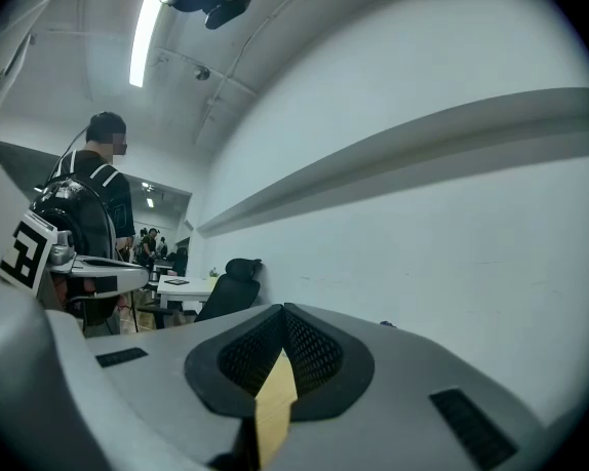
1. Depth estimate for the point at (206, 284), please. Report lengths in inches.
55.1 inches
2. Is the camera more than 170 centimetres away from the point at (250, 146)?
no
